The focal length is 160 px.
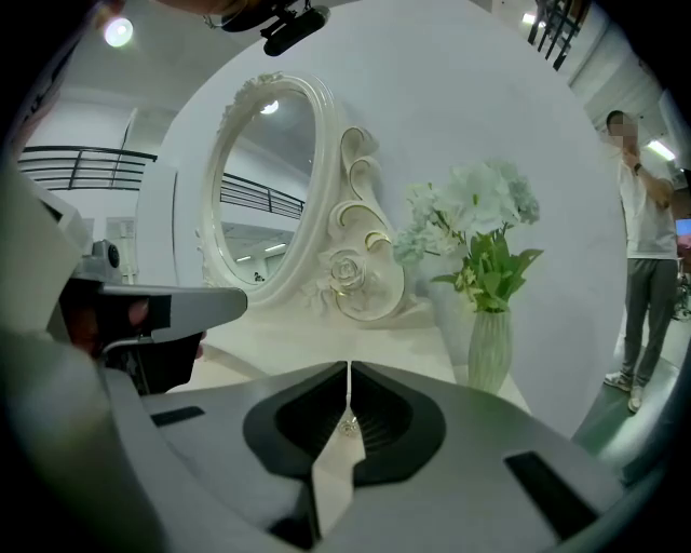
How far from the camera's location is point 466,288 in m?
0.111

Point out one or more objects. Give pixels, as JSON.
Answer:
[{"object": "flowers", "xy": [482, 247]}]

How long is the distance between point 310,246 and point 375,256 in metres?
0.107

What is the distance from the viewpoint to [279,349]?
225mm

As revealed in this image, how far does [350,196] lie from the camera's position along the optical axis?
0.233 m

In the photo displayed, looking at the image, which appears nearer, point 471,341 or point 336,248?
point 471,341

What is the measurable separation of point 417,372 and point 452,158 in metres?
0.298

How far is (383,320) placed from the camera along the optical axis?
235 mm

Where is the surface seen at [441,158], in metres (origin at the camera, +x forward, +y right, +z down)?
(0.200, 0.144, -0.187)

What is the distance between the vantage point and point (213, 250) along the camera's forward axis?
0.417 meters

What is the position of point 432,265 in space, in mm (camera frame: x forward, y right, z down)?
(257, 141, -22)

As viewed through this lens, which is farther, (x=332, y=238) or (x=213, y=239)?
(x=213, y=239)

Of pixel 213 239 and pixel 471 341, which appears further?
pixel 213 239

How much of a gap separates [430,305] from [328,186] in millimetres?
236

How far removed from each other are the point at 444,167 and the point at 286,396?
12.45 inches

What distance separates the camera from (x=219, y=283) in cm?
38.9

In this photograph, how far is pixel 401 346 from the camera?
18.9cm

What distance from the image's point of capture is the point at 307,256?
0.874ft
